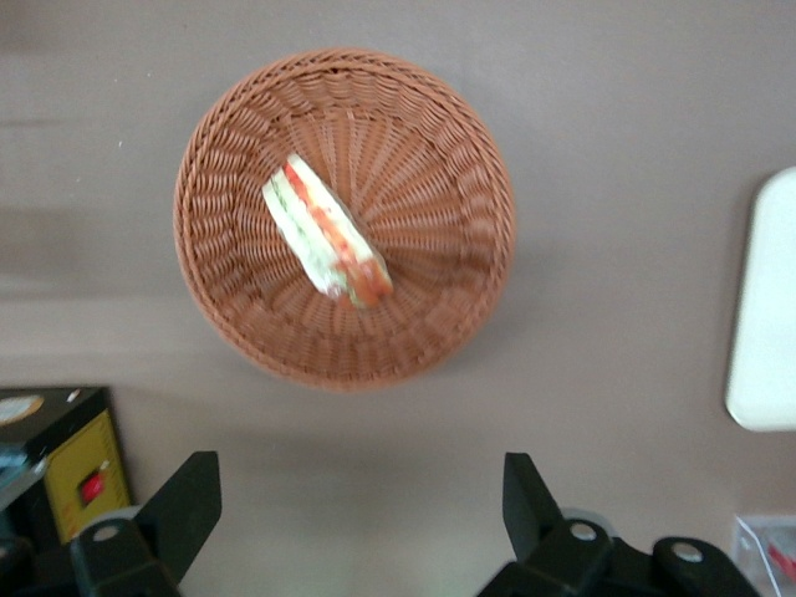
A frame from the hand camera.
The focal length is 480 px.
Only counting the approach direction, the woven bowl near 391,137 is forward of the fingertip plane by 0.299 meters.
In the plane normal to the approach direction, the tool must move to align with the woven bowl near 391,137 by 0.005 meters to the right and 0.156 meters up.
